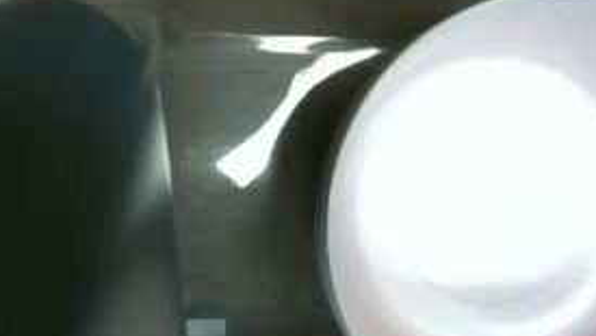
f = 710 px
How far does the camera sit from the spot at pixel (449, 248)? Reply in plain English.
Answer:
Judging by eye, the spot at pixel (449, 248) is 227 mm from the camera.
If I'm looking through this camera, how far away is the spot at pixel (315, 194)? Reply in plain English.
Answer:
The camera sees the spot at pixel (315, 194) at a depth of 245 mm.
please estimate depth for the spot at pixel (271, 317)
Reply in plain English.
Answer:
The image puts the spot at pixel (271, 317) at a depth of 243 mm.
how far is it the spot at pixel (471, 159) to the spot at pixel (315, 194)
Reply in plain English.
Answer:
The distance separating the spot at pixel (471, 159) and the spot at pixel (315, 194) is roughly 52 mm.
